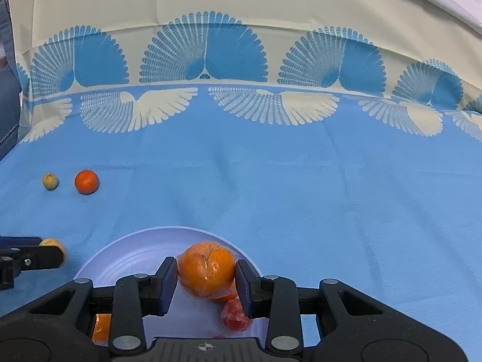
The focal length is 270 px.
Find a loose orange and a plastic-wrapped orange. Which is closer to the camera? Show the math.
Loose orange: at (87, 182), depth ≈ 36.6 cm
Plastic-wrapped orange: at (208, 270), depth ≈ 13.6 cm
Comparison: 13.6 < 36.6
Closer to the camera: plastic-wrapped orange
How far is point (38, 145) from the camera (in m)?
0.494
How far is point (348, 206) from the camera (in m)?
0.311
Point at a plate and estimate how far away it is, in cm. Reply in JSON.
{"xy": [137, 245], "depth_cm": 28.5}
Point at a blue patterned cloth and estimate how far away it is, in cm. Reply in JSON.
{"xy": [281, 194], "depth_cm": 33.5}
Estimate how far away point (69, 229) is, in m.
0.329
